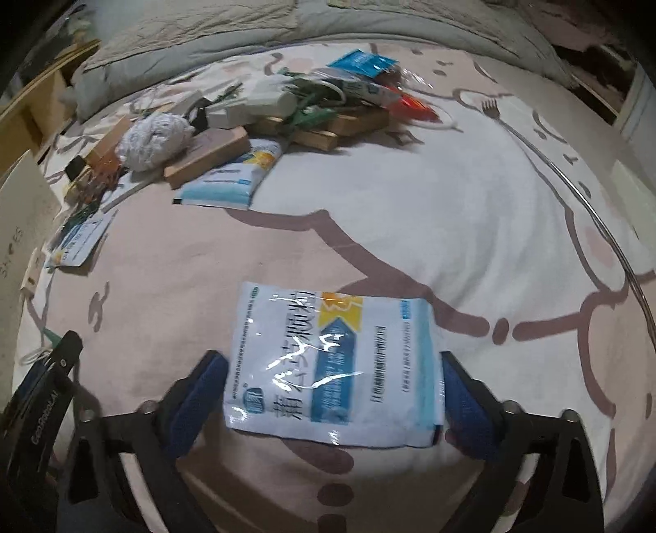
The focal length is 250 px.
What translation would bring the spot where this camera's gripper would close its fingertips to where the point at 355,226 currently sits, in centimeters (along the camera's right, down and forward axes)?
(1.3, -6.7, 0.7)

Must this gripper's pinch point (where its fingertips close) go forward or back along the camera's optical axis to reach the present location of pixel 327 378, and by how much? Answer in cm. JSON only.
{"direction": "back", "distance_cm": 3.4}

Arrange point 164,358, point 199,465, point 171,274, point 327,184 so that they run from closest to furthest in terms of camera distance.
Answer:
1. point 199,465
2. point 164,358
3. point 171,274
4. point 327,184

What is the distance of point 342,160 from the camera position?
0.165 metres

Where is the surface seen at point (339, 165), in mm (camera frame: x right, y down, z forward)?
(7, -81, 163)

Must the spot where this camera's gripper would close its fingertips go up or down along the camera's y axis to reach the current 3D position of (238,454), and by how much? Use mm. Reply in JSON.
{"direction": "down", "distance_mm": 36}

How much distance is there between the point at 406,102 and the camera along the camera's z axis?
0.178 m

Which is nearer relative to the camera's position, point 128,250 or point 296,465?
point 296,465

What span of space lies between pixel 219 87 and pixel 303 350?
35.7 cm

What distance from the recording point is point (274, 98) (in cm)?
14.0

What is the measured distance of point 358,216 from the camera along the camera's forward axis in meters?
0.139

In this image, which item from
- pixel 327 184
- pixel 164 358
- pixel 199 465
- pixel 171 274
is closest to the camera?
pixel 199 465

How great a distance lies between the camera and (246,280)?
0.122 m

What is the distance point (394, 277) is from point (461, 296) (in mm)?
36

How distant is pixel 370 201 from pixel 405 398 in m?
0.109

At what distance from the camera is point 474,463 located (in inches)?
3.01

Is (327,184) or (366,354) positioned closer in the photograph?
(366,354)

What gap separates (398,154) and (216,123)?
161 mm

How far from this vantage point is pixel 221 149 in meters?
0.161

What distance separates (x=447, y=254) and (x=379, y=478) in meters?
0.114

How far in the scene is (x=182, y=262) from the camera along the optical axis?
12.9 centimetres

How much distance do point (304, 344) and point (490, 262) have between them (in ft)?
0.361

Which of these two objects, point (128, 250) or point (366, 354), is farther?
point (128, 250)

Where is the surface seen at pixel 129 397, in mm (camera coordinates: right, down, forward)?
(-104, 60, 91)

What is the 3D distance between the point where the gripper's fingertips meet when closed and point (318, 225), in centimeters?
6.8

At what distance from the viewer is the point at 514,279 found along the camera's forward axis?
0.118 metres

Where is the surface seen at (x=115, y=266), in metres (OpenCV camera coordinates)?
(-0.151, -0.011, 0.131)
